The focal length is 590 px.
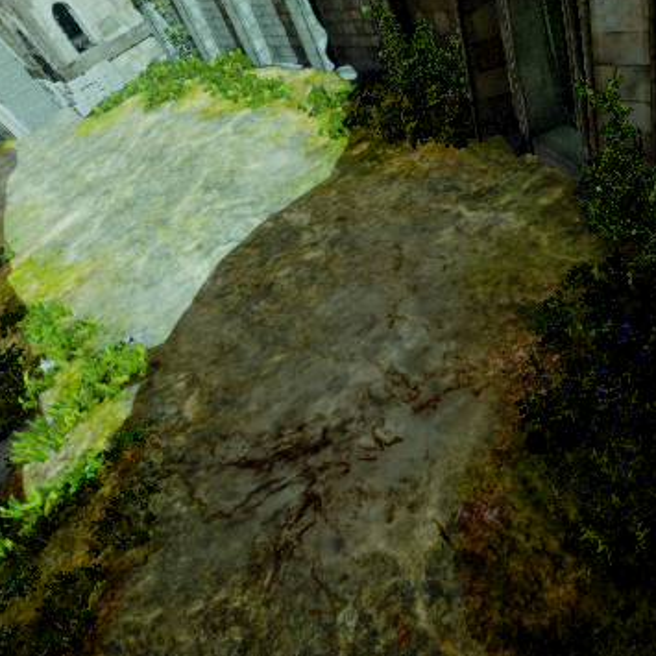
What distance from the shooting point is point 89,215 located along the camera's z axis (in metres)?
15.8

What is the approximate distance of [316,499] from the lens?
7209 mm

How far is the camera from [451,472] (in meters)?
6.60

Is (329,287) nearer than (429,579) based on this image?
No

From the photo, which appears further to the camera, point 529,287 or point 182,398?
point 182,398

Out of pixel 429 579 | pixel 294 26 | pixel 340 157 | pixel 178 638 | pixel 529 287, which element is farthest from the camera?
pixel 294 26

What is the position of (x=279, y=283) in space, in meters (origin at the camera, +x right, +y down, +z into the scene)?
(-0.79, -0.83, 10.60)

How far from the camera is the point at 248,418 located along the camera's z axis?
8639 mm

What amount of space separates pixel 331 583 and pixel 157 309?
6781 mm

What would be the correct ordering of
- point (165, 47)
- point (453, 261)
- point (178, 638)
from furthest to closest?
point (165, 47) > point (453, 261) > point (178, 638)

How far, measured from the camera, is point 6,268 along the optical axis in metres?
16.6

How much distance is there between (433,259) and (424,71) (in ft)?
21.5

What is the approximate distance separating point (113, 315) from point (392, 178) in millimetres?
6002

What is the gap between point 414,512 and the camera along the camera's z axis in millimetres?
6493

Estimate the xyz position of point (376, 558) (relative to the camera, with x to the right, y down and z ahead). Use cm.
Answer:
(54, 239, 636)

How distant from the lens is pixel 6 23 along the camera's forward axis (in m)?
25.2

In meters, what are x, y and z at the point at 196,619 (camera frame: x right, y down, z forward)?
(-1.32, 3.04, 6.70)

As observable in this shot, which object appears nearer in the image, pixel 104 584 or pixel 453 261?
pixel 104 584

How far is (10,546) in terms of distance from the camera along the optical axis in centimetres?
823

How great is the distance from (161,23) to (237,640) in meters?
24.2

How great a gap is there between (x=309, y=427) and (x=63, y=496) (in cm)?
337

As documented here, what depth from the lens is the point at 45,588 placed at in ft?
25.2

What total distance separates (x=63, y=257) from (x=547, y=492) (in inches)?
488
